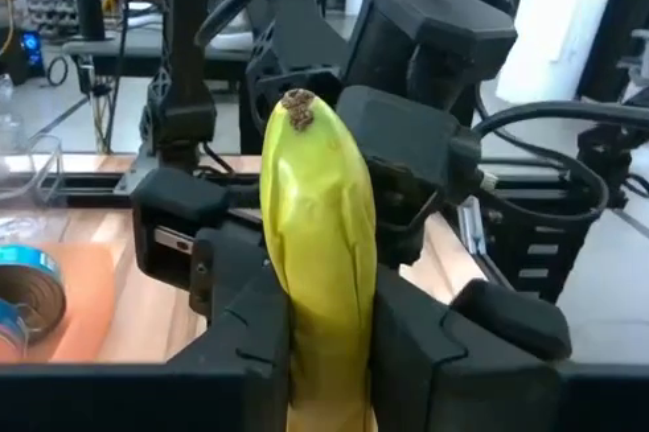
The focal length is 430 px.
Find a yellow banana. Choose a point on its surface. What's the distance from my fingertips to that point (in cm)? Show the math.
Where the fingertips would meet: at (326, 273), depth ≈ 11.0 cm
Yellow banana: at (316, 196), depth ≈ 7.8 cm
Ahead = object depth - fingertip depth = 7.8 - 11.0 = -3.2 cm
Right of the fingertips ≈ -0.5 cm
Down from the fingertips ≈ -1.9 cm
Distance = √(ahead² + right² + down²) = √((-3.2)² + (-0.5)² + (-1.9)²) = 3.8 cm
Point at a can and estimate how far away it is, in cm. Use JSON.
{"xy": [11, 272], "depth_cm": 33.1}
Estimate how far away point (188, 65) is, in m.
0.482
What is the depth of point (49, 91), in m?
4.163
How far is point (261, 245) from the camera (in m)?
0.181
